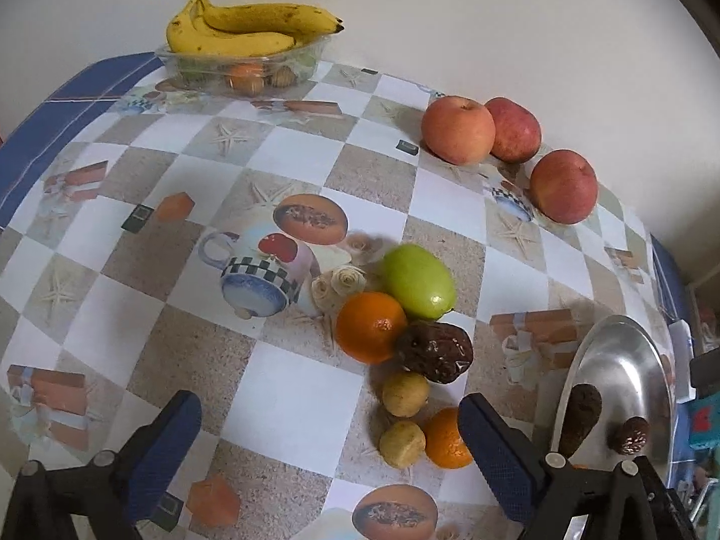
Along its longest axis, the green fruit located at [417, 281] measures 5 cm.
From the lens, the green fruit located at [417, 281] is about 16 cm away.
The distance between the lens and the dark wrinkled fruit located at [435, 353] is 14 cm.
